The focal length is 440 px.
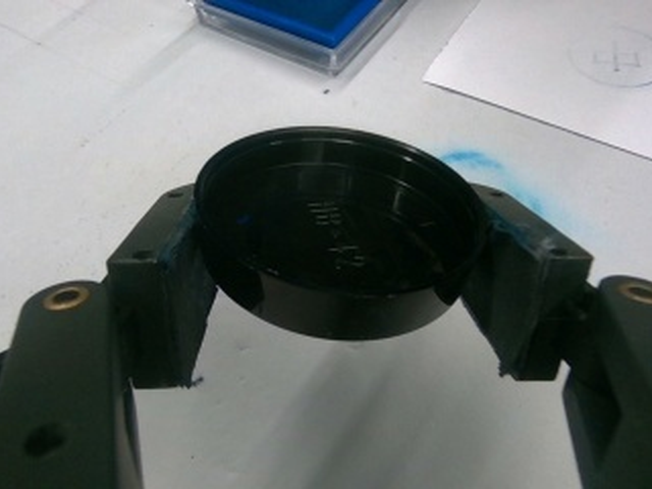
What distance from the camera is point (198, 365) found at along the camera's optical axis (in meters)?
0.14

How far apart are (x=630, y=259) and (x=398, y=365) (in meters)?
0.09

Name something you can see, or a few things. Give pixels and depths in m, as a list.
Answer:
- round black cap (337, 231): 0.088 m

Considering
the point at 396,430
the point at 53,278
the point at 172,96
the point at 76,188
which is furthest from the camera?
the point at 172,96

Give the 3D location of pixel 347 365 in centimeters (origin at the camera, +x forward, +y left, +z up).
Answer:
(13.9, -0.7, -3.8)

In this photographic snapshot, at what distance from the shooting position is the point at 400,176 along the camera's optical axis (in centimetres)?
9.2

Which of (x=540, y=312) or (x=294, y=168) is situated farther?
(x=294, y=168)

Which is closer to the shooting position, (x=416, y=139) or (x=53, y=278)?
(x=53, y=278)

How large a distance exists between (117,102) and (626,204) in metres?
0.22

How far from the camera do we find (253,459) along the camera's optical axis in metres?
0.13

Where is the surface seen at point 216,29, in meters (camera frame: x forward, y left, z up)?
(0.226, 0.057, 0.111)

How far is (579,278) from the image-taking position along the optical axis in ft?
0.21

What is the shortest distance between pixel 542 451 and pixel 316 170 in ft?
0.33

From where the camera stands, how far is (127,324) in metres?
0.07

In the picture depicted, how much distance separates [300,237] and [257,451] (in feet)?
0.25

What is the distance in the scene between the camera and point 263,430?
0.428ft

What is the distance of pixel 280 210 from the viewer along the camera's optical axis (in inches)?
3.56

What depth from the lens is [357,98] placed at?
19.6 cm
